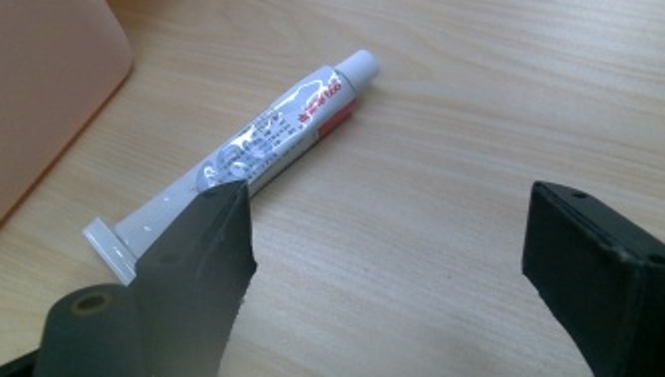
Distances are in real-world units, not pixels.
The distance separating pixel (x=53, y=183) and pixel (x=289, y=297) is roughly 0.115 meters.
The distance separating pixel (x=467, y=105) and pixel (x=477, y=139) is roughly 0.018 meters.
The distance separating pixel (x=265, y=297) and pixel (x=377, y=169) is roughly 0.065 meters.
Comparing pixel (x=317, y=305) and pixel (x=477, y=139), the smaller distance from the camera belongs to pixel (x=317, y=305).
